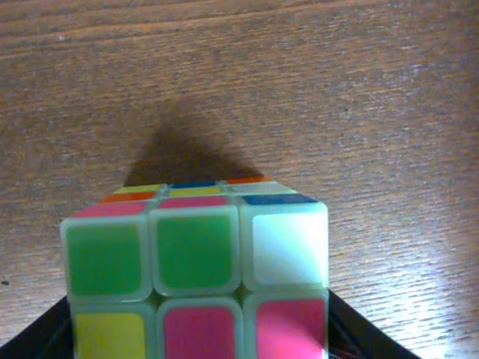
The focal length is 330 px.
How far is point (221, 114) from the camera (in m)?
0.123
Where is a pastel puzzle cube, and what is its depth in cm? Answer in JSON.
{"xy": [104, 232], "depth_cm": 6.8}
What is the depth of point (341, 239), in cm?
12.6
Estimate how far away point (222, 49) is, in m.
0.121
